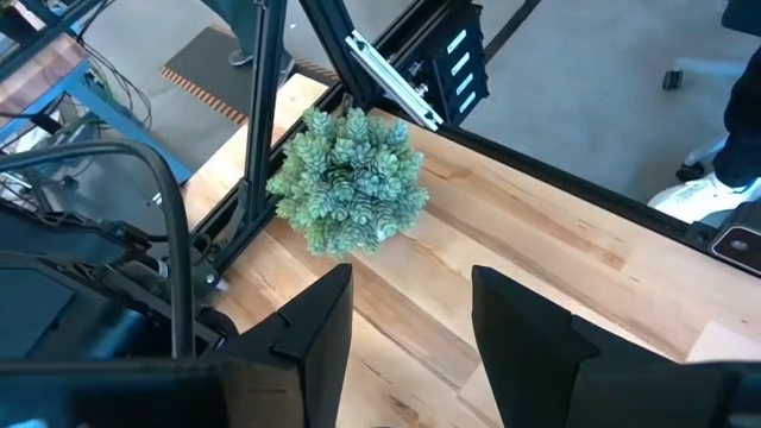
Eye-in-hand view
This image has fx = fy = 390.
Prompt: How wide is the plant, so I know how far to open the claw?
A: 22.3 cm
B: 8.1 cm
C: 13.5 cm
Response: C

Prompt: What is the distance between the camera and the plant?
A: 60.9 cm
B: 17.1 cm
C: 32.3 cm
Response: C

